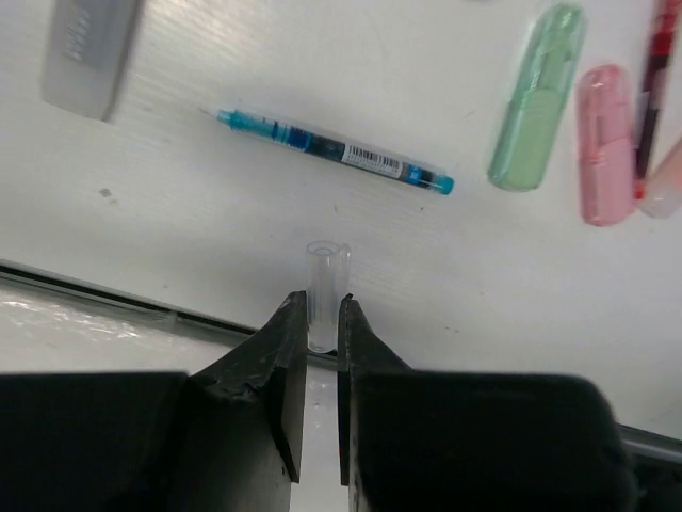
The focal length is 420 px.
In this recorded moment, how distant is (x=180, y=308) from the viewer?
0.209 m

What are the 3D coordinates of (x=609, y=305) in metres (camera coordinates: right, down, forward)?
(0.175, 0.030, 0.271)

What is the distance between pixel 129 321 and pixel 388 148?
150 millimetres

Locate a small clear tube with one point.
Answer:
(326,280)

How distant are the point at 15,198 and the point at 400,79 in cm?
17.4

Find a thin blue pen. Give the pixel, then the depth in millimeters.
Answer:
[336,153], 189 millimeters

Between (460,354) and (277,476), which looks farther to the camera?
(460,354)

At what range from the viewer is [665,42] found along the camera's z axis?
0.205 meters

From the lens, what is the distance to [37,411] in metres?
0.032

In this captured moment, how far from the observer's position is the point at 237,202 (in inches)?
7.67

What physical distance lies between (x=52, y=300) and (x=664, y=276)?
354mm

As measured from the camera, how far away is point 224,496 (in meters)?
0.057

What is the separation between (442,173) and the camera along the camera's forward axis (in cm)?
21.1

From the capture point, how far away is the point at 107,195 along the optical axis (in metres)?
0.182

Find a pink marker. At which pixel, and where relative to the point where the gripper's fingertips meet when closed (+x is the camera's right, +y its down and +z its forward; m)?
[607,144], offset (0.144, -0.076, 0.065)

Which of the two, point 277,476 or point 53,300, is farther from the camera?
point 53,300

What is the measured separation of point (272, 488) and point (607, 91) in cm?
23.1

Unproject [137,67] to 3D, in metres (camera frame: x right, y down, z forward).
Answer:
(-0.081, -0.077, 0.166)

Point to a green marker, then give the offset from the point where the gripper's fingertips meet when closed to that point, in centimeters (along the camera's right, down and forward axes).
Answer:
(536,98), offset (9.9, -9.3, 4.7)

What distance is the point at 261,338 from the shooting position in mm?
101
